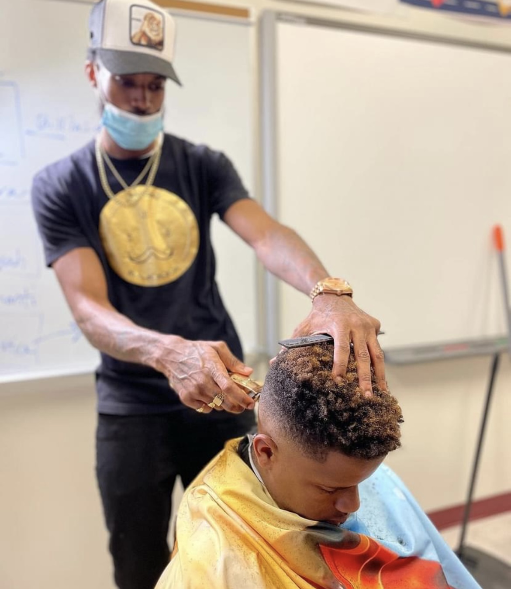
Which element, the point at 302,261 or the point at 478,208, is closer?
the point at 302,261

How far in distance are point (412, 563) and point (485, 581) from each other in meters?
1.31

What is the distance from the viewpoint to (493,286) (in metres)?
2.25

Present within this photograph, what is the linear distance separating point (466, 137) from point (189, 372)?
5.57 feet

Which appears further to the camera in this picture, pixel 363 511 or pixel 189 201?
pixel 189 201

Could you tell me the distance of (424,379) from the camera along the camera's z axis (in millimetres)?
2195

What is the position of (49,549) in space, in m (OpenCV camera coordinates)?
(-0.66, 0.82, 1.76)

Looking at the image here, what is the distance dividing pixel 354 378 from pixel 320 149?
128 cm

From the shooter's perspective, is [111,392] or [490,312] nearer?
[111,392]

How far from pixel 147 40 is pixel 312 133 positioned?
0.80m

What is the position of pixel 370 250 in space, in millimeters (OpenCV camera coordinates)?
(419, -161, 2004)

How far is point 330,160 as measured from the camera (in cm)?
190

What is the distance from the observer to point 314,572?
0.79 meters

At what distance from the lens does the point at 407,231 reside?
6.75 ft

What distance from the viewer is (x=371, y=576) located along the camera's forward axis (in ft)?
2.76

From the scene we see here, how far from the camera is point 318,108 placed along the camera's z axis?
6.10ft

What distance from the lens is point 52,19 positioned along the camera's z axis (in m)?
1.54

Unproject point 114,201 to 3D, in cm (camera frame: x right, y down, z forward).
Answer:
(-32, -21, 125)

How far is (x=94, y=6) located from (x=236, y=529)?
1132mm

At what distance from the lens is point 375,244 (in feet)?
6.60

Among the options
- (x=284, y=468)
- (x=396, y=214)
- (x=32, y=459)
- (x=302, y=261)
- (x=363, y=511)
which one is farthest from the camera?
(x=396, y=214)

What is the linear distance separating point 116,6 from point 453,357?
5.44 ft

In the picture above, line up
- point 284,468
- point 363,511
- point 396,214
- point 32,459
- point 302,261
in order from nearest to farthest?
point 284,468 → point 363,511 → point 302,261 → point 32,459 → point 396,214
